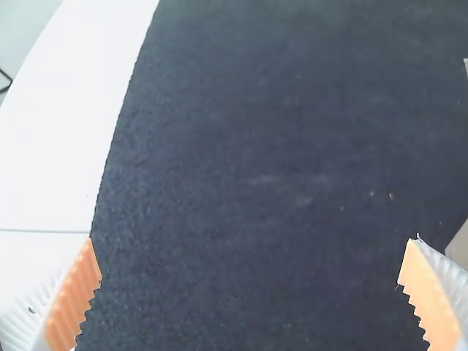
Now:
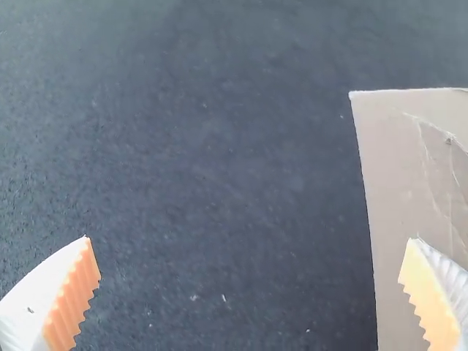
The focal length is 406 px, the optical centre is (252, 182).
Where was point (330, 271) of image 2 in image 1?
[454, 189]
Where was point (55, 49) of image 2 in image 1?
[258, 37]
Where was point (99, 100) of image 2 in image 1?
[302, 74]
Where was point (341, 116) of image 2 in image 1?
[459, 103]
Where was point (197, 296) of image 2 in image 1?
[373, 192]
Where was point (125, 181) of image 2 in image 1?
[326, 123]
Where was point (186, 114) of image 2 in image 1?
[364, 89]
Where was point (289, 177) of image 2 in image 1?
[429, 133]
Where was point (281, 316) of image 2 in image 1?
[425, 211]
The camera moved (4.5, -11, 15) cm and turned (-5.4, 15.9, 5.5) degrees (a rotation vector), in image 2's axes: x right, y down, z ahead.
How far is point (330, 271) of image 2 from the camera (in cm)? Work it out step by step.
Same point in image 1: (454, 189)
Lens distortion: too large to triangulate
Estimated depth ≈ 27.7 cm
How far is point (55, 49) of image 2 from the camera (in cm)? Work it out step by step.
Same point in image 1: (258, 37)
Lens distortion: too large to triangulate
Estimated depth ≈ 34.9 cm
